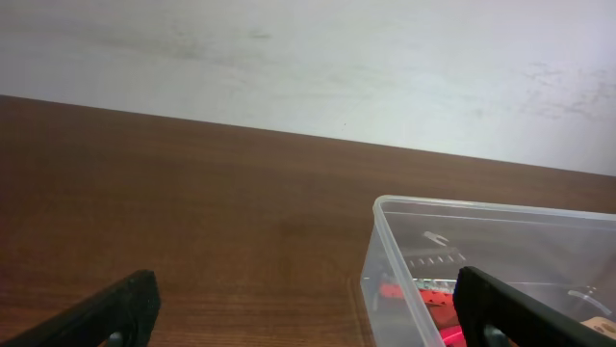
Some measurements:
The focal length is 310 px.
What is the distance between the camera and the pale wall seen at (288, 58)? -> About 56cm
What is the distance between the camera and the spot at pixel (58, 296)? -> About 25cm
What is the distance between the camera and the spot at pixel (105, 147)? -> About 46cm
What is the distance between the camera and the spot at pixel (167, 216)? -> About 36cm
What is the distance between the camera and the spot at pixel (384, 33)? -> About 54cm
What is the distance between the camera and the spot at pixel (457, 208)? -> About 29cm
